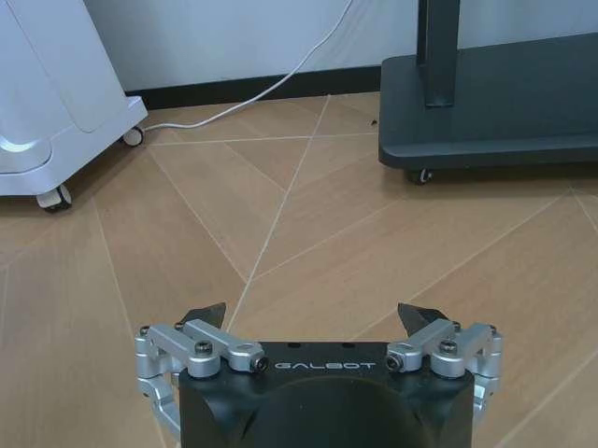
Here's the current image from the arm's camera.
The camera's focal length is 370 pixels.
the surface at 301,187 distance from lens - 59.8 centimetres
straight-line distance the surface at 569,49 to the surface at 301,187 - 53.2 centimetres
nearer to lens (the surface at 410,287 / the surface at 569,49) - the surface at 410,287
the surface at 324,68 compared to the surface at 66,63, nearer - the surface at 66,63
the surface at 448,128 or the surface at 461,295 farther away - the surface at 448,128
